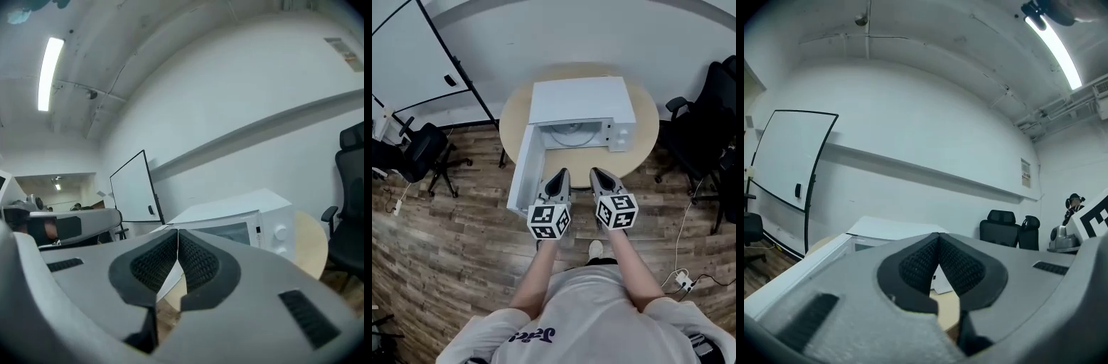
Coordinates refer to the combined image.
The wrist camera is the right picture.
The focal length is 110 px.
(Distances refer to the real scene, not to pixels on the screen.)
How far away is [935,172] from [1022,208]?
2068mm

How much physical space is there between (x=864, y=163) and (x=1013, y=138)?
264.9 cm

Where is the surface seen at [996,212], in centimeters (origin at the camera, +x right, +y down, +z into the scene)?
(91.2, 41.1, 119.0)

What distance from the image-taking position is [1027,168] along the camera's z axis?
69.71 inches

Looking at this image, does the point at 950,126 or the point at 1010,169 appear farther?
the point at 1010,169

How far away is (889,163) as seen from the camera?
3.683 feet

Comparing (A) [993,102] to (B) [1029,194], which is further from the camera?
(B) [1029,194]

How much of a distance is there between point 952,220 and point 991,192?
0.792 m

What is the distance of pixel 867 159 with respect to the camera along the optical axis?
1064mm

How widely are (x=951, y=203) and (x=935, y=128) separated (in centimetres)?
92.2

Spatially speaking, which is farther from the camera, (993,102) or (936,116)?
(993,102)

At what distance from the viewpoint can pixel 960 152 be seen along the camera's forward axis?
1.233 m

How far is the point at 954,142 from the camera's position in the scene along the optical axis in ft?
4.019

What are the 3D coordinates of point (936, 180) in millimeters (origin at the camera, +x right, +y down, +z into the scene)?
(120, -21, 1244)

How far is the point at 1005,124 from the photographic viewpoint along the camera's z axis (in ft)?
5.520

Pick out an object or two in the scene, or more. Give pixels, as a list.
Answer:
- microwave [891, 231]

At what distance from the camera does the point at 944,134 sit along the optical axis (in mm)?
1198

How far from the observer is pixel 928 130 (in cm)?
114.3
